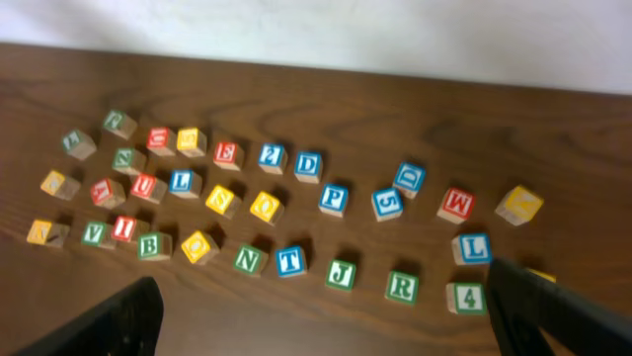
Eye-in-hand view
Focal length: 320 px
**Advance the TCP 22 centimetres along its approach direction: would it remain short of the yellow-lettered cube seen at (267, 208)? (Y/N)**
Y

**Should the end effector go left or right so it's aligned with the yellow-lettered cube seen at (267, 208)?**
left

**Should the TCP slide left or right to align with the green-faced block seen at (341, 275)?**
right

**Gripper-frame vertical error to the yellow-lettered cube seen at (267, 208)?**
13.2 centimetres down

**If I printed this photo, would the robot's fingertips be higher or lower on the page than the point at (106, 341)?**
higher

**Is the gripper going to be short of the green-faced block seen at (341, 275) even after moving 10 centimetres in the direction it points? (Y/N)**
Y

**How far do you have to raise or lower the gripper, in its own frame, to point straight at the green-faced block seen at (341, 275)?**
18.1 centimetres down

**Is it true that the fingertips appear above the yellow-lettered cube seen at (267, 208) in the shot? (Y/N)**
N

